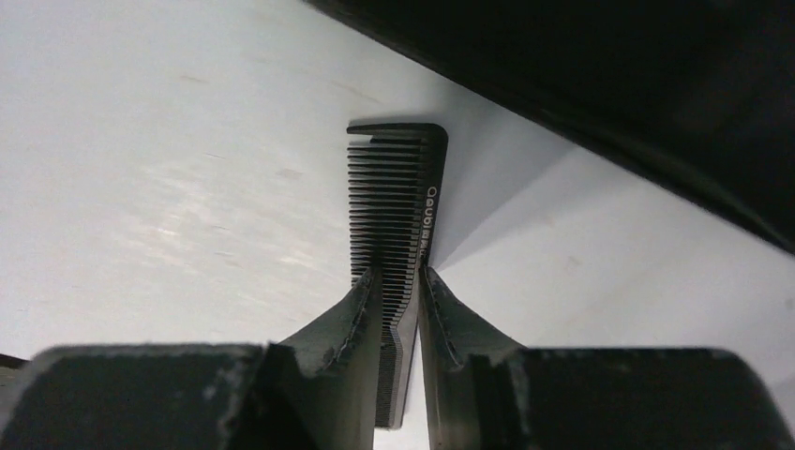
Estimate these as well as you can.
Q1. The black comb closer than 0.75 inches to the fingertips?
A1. no

